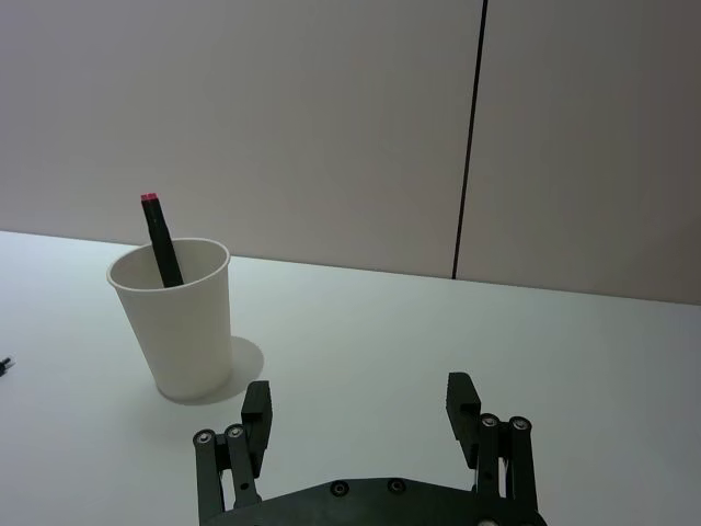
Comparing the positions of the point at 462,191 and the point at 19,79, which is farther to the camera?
the point at 19,79

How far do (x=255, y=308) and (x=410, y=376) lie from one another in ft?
0.622

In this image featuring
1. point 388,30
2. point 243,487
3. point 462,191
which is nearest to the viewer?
point 243,487

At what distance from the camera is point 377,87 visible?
1.458ft

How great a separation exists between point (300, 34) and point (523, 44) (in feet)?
0.712

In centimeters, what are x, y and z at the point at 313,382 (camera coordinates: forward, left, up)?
(37.6, 2.8, -10.4)

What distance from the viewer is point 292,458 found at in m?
0.311

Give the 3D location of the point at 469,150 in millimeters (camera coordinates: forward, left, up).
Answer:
(453, -129, 119)

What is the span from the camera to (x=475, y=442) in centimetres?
13.6

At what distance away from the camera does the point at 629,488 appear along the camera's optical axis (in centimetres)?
29.1

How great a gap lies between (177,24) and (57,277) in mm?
343

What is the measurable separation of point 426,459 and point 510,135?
0.315 m

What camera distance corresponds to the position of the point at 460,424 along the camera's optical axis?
0.146 metres

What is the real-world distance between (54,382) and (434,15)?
1.585 ft

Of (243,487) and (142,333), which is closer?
(243,487)

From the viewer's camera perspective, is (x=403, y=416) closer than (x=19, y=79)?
Yes

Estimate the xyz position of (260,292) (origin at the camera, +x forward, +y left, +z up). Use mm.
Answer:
(507, 101, -33)

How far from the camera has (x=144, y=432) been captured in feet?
1.092

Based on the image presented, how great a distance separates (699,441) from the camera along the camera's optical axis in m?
0.323

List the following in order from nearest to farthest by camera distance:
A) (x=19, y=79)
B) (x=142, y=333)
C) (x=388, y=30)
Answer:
(x=142, y=333) < (x=388, y=30) < (x=19, y=79)

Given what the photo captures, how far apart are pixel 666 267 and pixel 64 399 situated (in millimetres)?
593

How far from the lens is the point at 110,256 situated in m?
0.595

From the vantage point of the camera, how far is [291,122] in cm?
48.6
